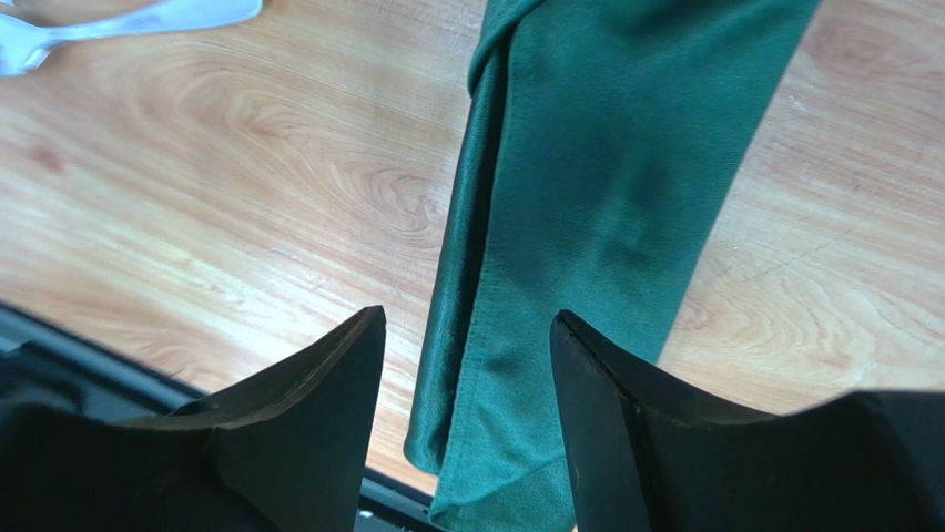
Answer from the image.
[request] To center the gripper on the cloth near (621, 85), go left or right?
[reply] right
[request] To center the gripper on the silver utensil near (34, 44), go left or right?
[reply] left
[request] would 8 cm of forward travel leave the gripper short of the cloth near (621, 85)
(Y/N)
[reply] N
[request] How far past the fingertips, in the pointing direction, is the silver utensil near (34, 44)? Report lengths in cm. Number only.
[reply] 11.3
